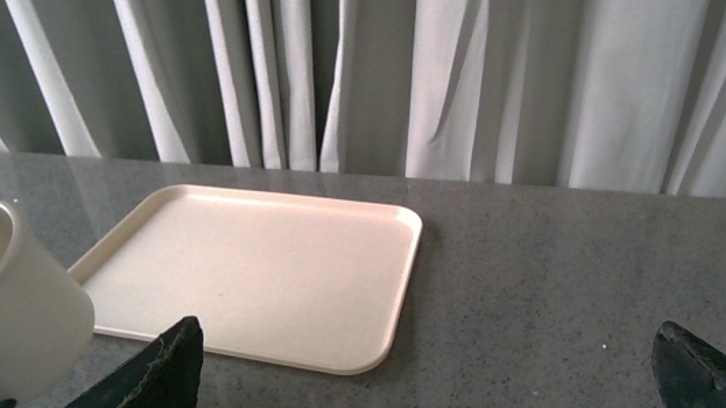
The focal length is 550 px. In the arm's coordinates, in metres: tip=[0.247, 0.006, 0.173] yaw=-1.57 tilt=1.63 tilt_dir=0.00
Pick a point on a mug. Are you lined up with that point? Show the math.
Mug: pixel (8, 303)
Going straight down, the gripper lands: below the picture
Gap right in the picture ≈ -0.172 m
Gap up in the picture ≈ 0.112 m
Picture right, in the arm's axes = (cos(yaw), sin(yaw)) = (cos(-1.57), sin(-1.57)) = (0.001, -1.000)
Picture up, in the arm's axes = (-sin(yaw), cos(yaw)) = (1.000, 0.001)
Move = gap right * picture right + gap up * picture up = -0.172 * (0.001, -1.000) + 0.112 * (1.000, 0.001) = (0.112, 0.172) m
Target = tip + move = (0.247, 0.006) + (0.112, 0.172) = (0.359, 0.178) m
Length of the move = sqrt(0.112^2 + 0.172^2) = 0.205 m
Lined up (within 0.02 m)? 0.205 >= 0.02, so no
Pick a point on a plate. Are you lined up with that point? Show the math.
Plate: pixel (259, 276)
Going straight down, the gripper lands: below the picture
Gap right in the picture ≈ -0.126 m
Gap up in the picture ≈ 0.338 m
Picture right, in the arm's axes = (cos(yaw), sin(yaw)) = (cos(-1.57), sin(-1.57)) = (0.001, -1.000)
Picture up, in the arm's axes = (-sin(yaw), cos(yaw)) = (1.000, 0.001)
Move = gap right * picture right + gap up * picture up = -0.126 * (0.001, -1.000) + 0.338 * (1.000, 0.001) = (0.338, 0.126) m
Target = tip + move = (0.247, 0.006) + (0.338, 0.126) = (0.585, 0.132) m
Length of the move = sqrt(0.338^2 + 0.126^2) = 0.361 m
Lined up (within 0.02 m)? 0.361 >= 0.02, so no
